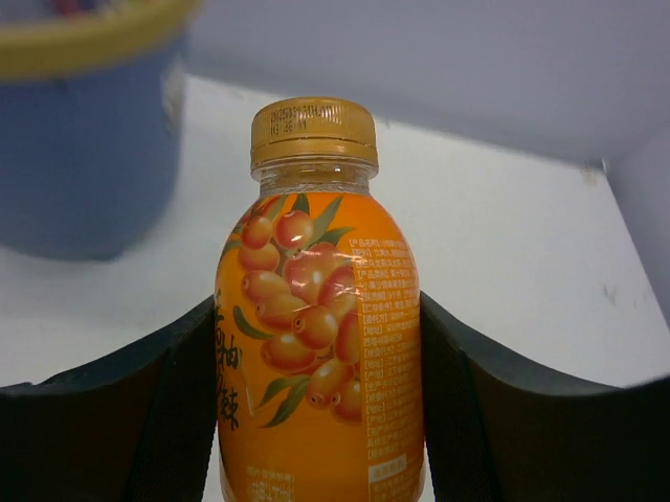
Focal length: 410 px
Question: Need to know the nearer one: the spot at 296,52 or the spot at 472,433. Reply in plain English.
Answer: The spot at 472,433 is nearer.

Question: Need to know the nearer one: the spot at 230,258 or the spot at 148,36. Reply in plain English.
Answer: The spot at 230,258 is nearer.

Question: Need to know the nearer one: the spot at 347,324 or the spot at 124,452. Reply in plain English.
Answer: The spot at 124,452 is nearer.

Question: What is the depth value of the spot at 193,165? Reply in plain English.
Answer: The depth is 508 mm.

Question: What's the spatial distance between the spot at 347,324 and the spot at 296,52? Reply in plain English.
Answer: Approximately 560 mm.

